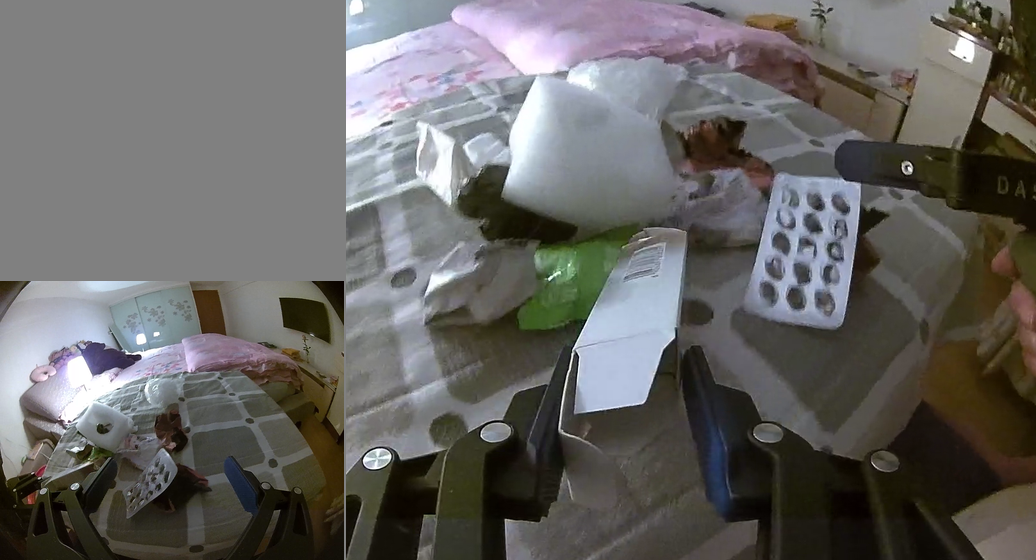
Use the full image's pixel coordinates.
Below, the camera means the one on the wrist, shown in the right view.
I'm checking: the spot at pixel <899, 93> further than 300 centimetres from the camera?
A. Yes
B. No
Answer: B. No
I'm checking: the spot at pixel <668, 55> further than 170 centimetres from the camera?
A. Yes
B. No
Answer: B. No
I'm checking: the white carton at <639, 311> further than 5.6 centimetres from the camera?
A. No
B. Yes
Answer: B. Yes
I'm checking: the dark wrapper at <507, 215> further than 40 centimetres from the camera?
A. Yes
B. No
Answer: B. No
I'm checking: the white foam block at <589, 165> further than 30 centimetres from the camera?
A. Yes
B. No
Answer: B. No
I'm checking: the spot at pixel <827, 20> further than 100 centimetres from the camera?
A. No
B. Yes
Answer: B. Yes
